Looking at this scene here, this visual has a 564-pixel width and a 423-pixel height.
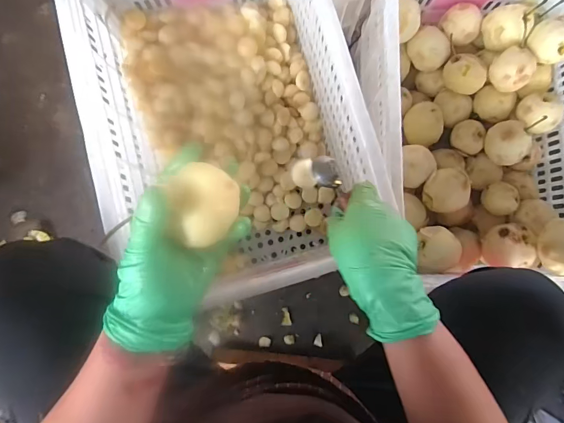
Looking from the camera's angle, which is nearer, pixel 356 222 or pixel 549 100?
pixel 356 222

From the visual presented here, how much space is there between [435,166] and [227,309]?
0.482 m

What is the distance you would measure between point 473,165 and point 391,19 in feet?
1.037

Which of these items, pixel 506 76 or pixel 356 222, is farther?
pixel 506 76

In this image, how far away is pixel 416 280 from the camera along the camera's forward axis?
0.345 meters

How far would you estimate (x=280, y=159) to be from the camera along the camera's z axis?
2.521 ft

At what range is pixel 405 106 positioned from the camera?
688 mm

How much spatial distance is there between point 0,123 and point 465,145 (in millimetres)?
925

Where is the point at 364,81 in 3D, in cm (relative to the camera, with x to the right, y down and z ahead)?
(16.0, -25.0, 69.7)

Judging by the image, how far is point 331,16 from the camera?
20.44 inches

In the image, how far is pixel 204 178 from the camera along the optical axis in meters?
0.301

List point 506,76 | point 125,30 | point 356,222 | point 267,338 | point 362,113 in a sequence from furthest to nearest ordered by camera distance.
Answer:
1. point 267,338
2. point 125,30
3. point 506,76
4. point 362,113
5. point 356,222

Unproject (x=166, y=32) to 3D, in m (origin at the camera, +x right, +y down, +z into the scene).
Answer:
(-0.200, -0.317, 0.663)

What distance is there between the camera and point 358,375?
24.37 inches

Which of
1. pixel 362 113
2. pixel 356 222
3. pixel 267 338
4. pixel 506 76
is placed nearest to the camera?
pixel 356 222

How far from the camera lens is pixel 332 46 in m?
0.537

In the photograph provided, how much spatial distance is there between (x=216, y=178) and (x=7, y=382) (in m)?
0.256

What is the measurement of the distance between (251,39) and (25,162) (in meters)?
0.527

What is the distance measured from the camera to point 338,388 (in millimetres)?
442

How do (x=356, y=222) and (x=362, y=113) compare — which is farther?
(x=362, y=113)

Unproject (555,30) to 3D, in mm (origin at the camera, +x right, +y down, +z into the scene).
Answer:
(454, -300, 570)

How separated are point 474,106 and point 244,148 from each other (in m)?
0.447

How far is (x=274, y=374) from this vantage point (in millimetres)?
442
